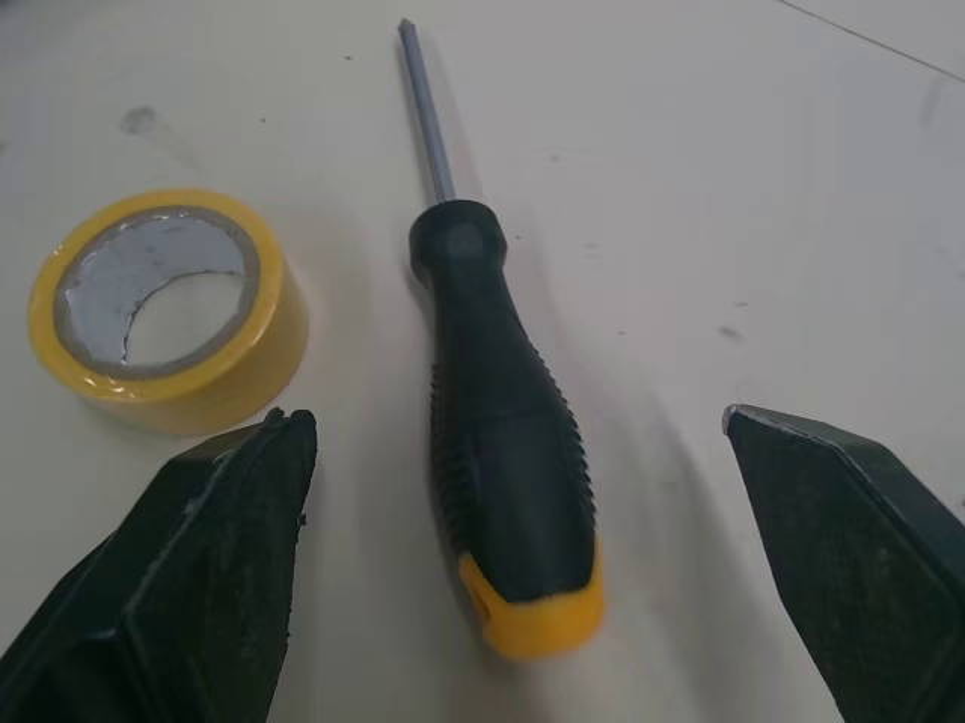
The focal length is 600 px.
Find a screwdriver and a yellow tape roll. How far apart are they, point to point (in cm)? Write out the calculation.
Screwdriver: pixel (510, 478), depth ≈ 9.5 cm
Yellow tape roll: pixel (202, 392), depth ≈ 10.8 cm
Difference in the image plane ≈ 5.7 cm
Depth difference = 10.8 - 9.5 = 1.3 cm
Distance = √(difference in the image plane² + depth difference²) = √(5.7² + 1.3²) = 5.8 cm
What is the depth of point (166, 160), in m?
0.152
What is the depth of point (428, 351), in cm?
13.0
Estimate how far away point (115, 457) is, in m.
0.118
